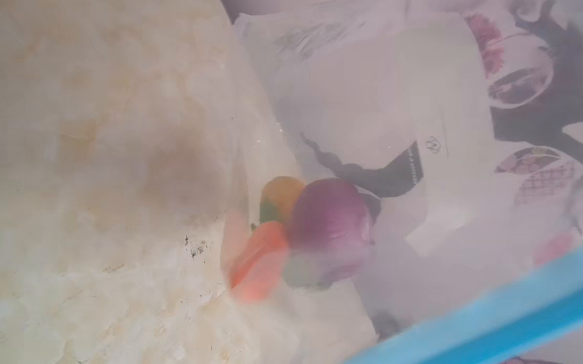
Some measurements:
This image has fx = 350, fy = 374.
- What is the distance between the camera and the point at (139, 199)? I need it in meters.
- The camera is 0.339 m from the point at (139, 199).
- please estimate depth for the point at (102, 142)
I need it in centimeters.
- 32.8 cm from the camera.
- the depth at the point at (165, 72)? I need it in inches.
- I'd estimate 16.8 in.
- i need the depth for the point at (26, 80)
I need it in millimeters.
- Somewhere near 293 mm.
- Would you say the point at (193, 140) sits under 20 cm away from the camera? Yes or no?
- no
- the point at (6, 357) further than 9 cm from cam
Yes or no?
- yes
